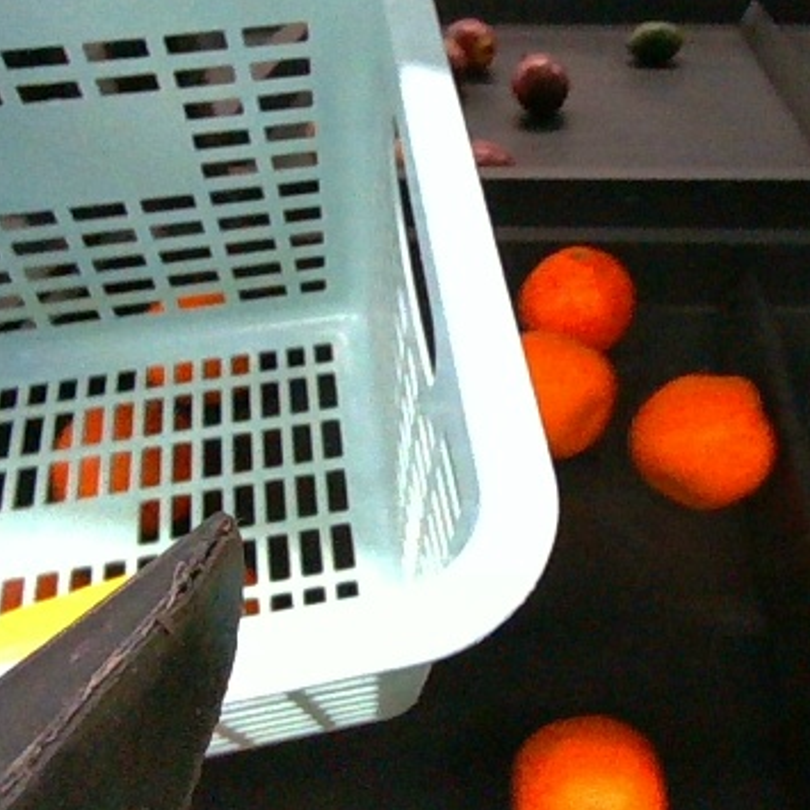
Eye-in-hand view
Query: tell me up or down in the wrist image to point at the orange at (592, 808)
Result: down
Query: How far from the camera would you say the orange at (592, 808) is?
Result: 15.2in
